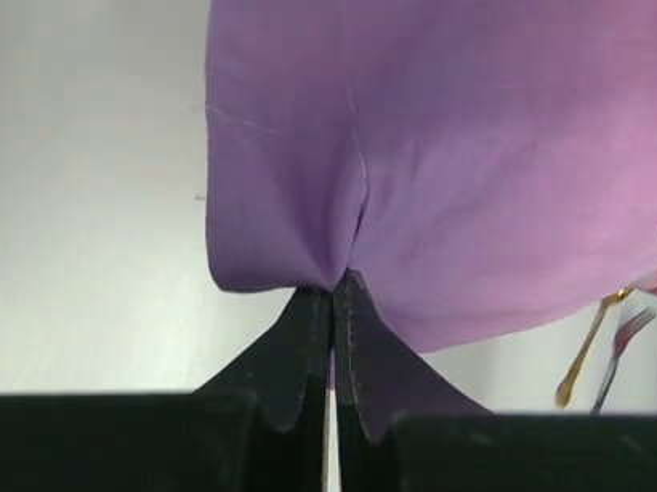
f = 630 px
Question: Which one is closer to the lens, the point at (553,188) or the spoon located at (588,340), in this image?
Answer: Looks like the point at (553,188).

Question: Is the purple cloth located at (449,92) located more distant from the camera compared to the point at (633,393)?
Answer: Nope

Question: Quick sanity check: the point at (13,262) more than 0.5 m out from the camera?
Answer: Nope

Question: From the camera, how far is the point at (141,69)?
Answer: The point at (141,69) sits about 43.2 cm away.

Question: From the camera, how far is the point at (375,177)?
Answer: Maybe 17.7 cm.

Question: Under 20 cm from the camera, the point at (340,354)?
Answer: Yep

